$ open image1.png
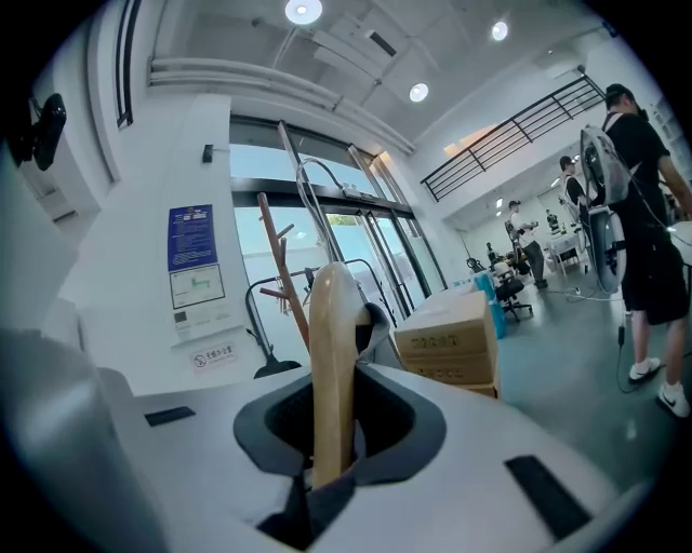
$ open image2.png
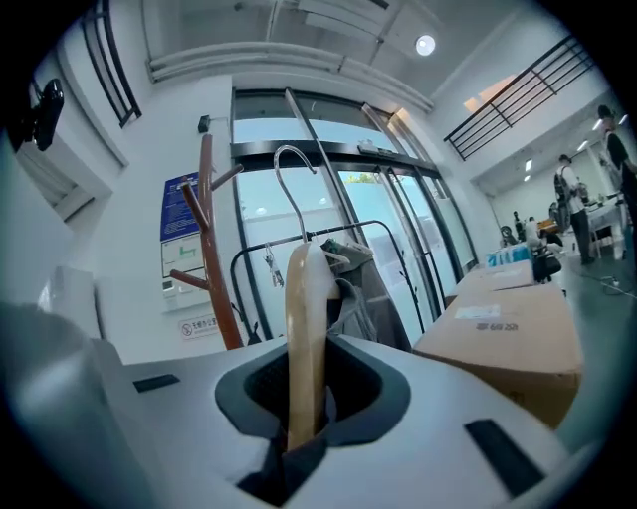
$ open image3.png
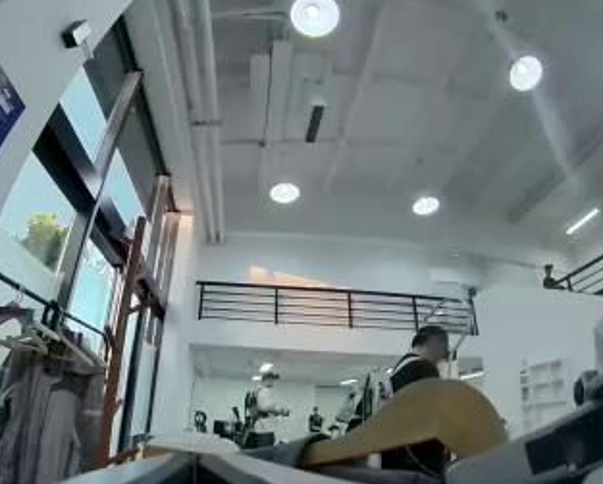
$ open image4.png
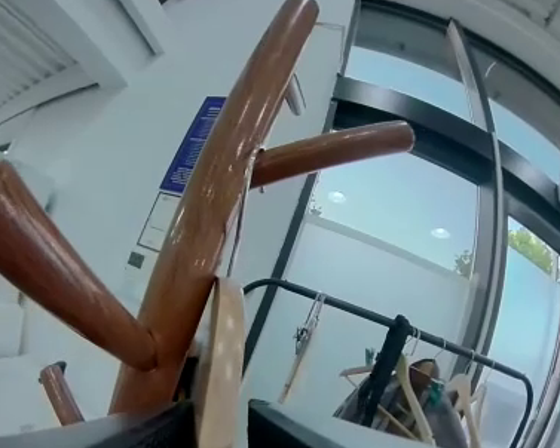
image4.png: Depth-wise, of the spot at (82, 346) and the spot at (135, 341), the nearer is the spot at (135, 341).
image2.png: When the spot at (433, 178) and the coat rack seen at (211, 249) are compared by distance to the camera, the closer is the coat rack seen at (211, 249).
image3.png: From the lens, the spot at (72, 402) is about eighty-one centimetres away.
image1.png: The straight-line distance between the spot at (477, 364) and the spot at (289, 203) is two hundred two centimetres.
